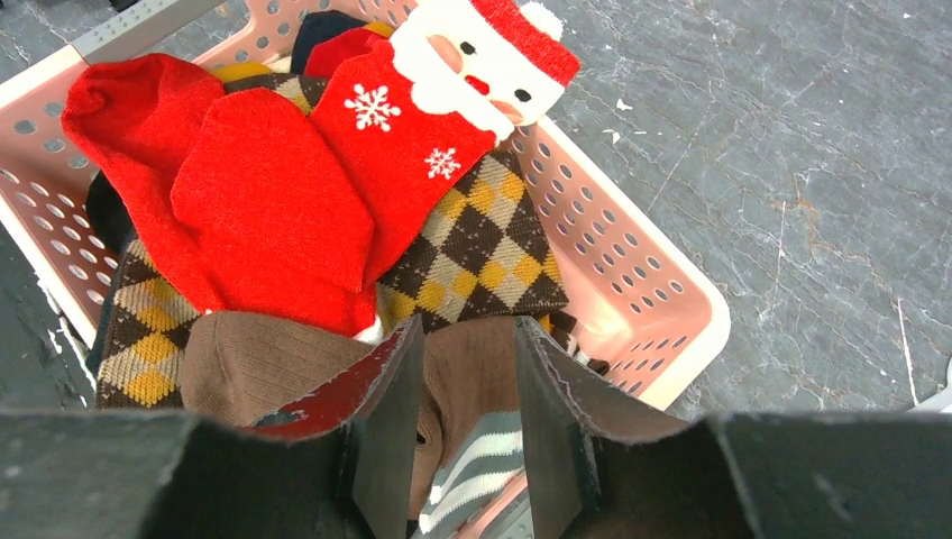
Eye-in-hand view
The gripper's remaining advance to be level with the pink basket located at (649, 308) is 2.5 in.
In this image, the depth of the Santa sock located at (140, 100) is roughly 9.4 in.
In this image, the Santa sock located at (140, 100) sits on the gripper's left.
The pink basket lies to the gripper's right.
